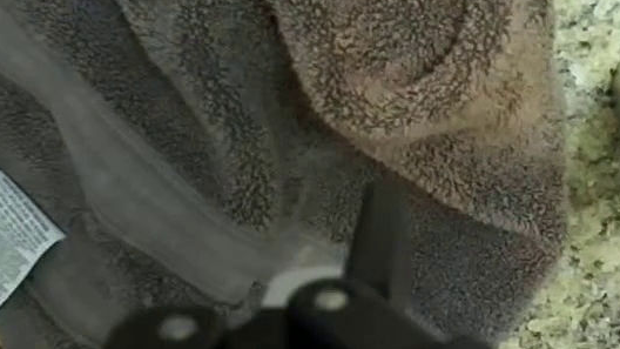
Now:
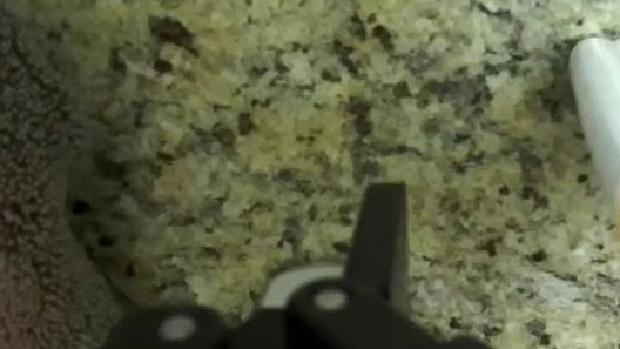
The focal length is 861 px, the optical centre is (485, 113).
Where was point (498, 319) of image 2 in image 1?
out of view
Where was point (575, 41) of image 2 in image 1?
out of view
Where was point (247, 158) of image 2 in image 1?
out of view
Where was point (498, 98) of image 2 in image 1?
out of view
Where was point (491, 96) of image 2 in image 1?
out of view
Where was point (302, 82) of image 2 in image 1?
out of view
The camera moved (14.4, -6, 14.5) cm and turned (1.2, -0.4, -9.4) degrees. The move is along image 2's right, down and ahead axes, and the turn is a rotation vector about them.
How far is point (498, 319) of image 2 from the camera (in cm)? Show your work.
In image 1: out of view, so can't triangulate
Depth ≈ 29.0 cm
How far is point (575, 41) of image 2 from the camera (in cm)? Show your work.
In image 1: out of view, so can't triangulate
Depth ≈ 25.0 cm
